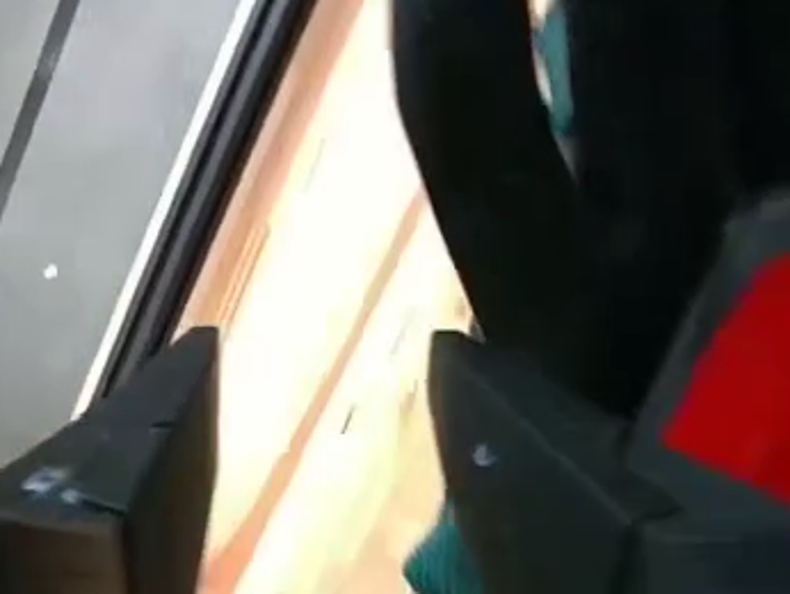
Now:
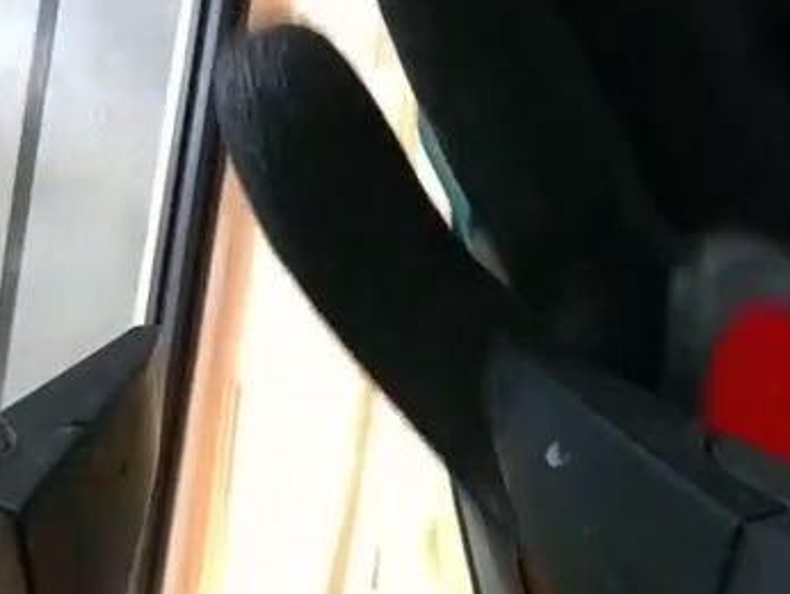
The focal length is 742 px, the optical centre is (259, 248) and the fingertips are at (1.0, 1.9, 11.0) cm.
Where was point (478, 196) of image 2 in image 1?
[582, 100]
